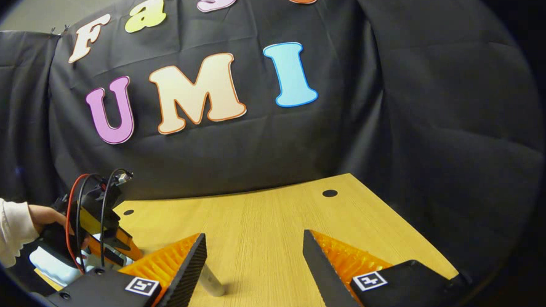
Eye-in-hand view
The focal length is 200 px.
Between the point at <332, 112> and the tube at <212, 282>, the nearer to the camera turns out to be the tube at <212, 282>.
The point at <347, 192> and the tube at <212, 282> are 546 mm apart.
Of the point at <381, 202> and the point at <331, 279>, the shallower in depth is the point at <331, 279>.
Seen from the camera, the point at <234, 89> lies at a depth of 704 mm.
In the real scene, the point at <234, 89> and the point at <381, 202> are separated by 683 mm, point to point.
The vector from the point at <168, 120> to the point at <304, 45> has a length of 645 mm.
